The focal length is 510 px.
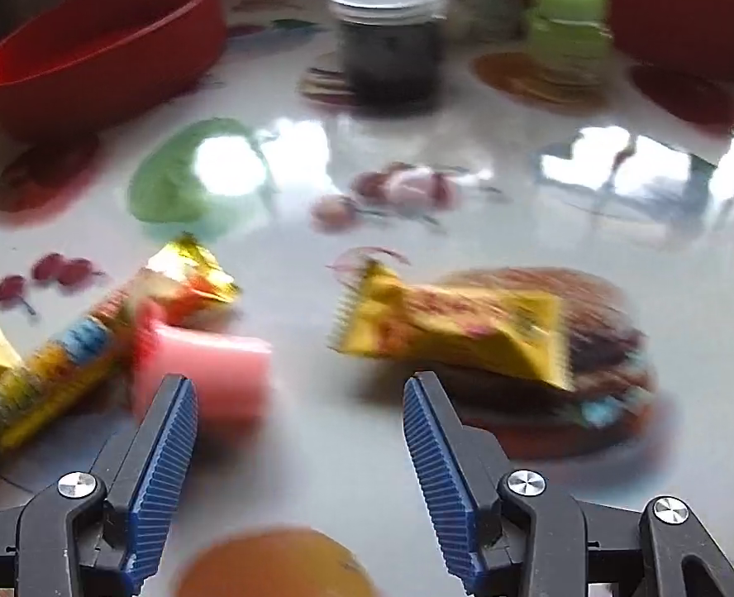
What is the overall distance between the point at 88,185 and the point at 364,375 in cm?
20.4

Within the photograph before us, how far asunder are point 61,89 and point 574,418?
336mm

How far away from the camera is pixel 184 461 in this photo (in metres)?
0.100

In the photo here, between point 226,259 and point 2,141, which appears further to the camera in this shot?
point 2,141

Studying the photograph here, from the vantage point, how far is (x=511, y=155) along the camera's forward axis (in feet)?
0.814

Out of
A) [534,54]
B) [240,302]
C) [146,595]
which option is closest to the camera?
[146,595]

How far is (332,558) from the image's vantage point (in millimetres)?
142

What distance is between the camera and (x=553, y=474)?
0.153 meters

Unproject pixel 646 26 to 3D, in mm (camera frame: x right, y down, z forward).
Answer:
(212, -187, 291)

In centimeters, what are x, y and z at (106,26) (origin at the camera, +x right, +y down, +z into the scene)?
(-24.7, -26.3, 39.3)

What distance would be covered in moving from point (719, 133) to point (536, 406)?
0.232 m

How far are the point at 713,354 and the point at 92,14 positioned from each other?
0.542m

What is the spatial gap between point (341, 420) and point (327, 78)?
23.2cm

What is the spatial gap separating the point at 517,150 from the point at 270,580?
225mm

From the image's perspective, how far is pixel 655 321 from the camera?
0.183 meters

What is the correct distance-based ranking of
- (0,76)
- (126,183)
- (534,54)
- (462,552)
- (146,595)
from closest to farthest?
(462,552) → (146,595) → (126,183) → (534,54) → (0,76)

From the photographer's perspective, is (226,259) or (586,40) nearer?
(226,259)

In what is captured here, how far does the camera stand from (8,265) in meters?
0.226

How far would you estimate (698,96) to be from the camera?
28.0 cm

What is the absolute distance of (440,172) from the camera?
9.58 inches

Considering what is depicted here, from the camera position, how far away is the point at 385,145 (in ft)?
0.850

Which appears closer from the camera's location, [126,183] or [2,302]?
[2,302]

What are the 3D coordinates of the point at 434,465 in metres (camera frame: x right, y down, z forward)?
(0.014, 0.032, 0.094)
